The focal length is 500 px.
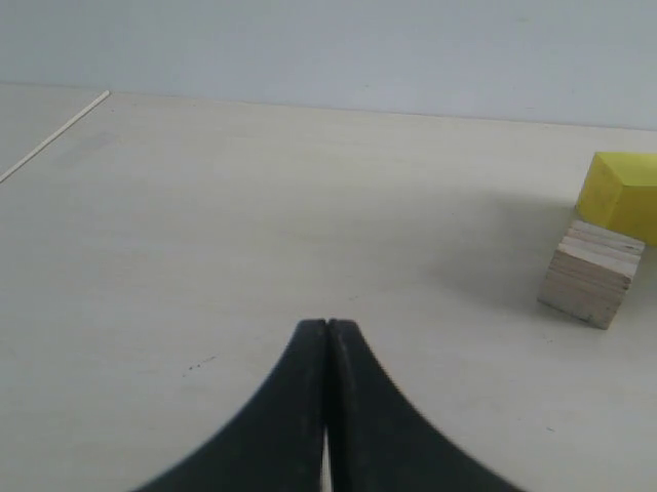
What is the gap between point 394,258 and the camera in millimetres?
419

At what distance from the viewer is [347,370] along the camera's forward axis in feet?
0.299

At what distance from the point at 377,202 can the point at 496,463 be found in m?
0.262

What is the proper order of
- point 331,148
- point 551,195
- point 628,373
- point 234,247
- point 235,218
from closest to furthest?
1. point 628,373
2. point 234,247
3. point 235,218
4. point 551,195
5. point 331,148

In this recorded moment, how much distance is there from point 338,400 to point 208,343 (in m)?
0.271

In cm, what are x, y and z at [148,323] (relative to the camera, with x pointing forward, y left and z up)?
(35.4, 12.4, -7.0)

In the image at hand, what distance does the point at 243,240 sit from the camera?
1.424 ft

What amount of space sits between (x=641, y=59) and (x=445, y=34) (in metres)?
0.231

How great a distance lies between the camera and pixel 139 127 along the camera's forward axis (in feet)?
1.987

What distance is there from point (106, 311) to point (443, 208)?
0.304 meters

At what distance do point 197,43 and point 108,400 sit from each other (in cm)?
47.2

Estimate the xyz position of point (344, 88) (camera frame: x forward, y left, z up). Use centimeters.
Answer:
(65.4, -2.3, 17.4)

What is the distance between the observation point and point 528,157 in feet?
1.880

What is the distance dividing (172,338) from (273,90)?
0.411 meters

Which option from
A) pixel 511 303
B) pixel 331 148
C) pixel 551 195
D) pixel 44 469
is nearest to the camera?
pixel 44 469

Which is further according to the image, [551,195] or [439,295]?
[551,195]

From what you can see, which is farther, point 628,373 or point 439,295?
point 439,295

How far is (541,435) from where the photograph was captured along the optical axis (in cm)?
29.3

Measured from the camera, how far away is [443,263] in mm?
416

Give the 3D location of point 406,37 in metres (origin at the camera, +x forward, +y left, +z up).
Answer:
(0.609, -0.095, 0.223)

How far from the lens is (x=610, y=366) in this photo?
335mm

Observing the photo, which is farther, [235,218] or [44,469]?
[235,218]

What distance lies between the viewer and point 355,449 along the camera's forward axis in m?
0.068
